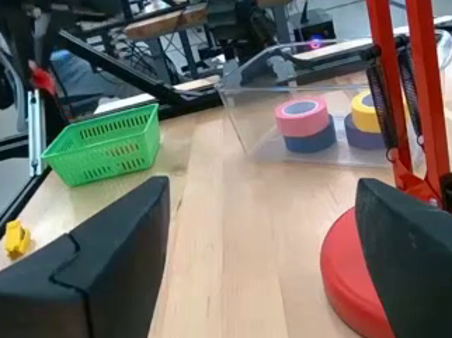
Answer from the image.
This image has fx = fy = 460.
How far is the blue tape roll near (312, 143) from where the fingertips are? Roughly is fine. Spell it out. forty centimetres
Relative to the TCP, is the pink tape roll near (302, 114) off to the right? yep
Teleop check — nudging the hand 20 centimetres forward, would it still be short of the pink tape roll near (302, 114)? yep
